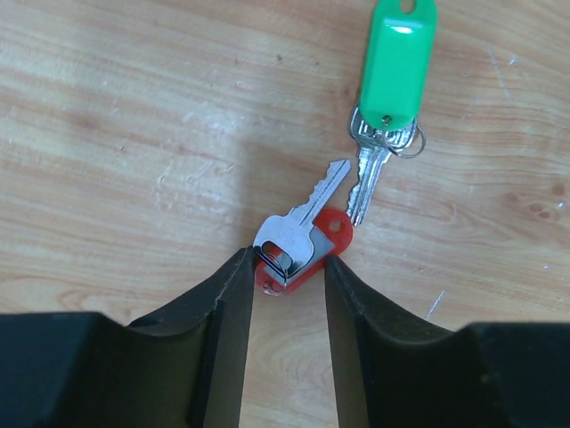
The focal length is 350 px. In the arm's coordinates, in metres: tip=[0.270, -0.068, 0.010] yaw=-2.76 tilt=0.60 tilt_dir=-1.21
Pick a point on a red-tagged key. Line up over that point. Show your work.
Red-tagged key: at (331, 235)
Where the gripper would land: (288, 260)
Offset right in the image: about 0.017 m
Offset up in the image: about 0.013 m
Image right, in the arm's axes = (cos(yaw), sin(yaw)) = (cos(-2.76), sin(-2.76)) = (-0.928, -0.372)
Image up, in the arm's axes = (-sin(yaw), cos(yaw)) = (0.372, -0.928)
Move = offset right * image right + offset up * image up = 0.017 * (-0.928, -0.372) + 0.013 * (0.372, -0.928) = (-0.011, -0.018) m
Goal = tip + move = (0.270, -0.068) + (-0.011, -0.018) = (0.259, -0.086) m
Distance to move = sqrt((-0.011)^2 + (-0.018)^2) = 0.021 m
Already lined up (within 0.02 m)? 0.021 >= 0.02, so no
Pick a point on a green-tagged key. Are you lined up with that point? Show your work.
Green-tagged key: at (403, 36)
Where the gripper would land: (288, 260)
Offset right in the image: about 0.037 m
Offset up in the image: about 0.087 m
Image right, in the arm's axes = (cos(yaw), sin(yaw)) = (cos(-2.76), sin(-2.76)) = (-0.928, -0.372)
Image up, in the arm's axes = (-sin(yaw), cos(yaw)) = (0.372, -0.928)
Move = offset right * image right + offset up * image up = 0.037 * (-0.928, -0.372) + 0.087 * (0.372, -0.928) = (-0.002, -0.095) m
Goal = tip + move = (0.270, -0.068) + (-0.002, -0.095) = (0.268, -0.163) m
Distance to move = sqrt((-0.002)^2 + (-0.095)^2) = 0.095 m
Lined up (within 0.02 m)? 0.095 >= 0.02, so no
